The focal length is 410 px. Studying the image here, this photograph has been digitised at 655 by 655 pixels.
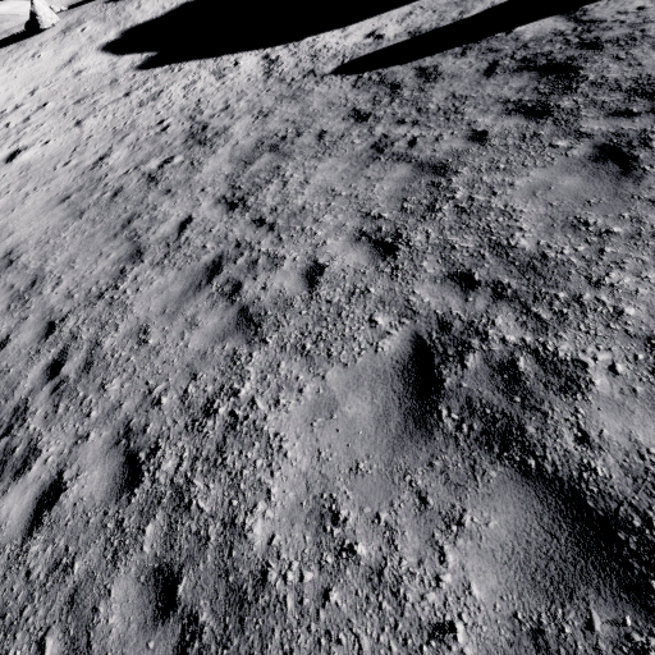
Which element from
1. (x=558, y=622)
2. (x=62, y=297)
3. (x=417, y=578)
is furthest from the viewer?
(x=62, y=297)

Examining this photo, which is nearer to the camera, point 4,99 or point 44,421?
point 44,421

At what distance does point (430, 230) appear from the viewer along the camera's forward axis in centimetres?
562

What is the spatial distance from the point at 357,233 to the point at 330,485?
3.88m

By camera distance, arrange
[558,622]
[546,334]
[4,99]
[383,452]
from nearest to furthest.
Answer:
1. [558,622]
2. [383,452]
3. [546,334]
4. [4,99]

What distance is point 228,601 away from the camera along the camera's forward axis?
300 cm

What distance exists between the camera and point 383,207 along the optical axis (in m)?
6.48

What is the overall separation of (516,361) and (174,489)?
335cm

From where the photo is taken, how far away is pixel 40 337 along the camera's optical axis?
6.69m

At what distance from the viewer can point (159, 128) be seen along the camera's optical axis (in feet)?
47.1

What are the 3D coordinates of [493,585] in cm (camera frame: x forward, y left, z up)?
(266, -102, -160)

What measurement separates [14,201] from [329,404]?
548 inches

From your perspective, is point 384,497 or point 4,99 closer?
point 384,497

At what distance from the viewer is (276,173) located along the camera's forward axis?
8916 millimetres

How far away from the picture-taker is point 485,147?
270 inches

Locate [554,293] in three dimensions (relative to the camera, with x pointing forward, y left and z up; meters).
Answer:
(4.17, -2.20, 0.34)

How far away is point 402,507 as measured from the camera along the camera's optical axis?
314 cm

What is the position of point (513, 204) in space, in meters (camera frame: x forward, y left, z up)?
(5.44, -2.38, 1.60)

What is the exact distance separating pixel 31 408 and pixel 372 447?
4.83 meters

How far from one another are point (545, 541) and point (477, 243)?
11.1 feet

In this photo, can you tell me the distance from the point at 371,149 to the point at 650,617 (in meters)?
8.00

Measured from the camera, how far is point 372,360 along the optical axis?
4.27 m

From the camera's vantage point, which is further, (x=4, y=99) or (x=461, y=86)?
(x=4, y=99)
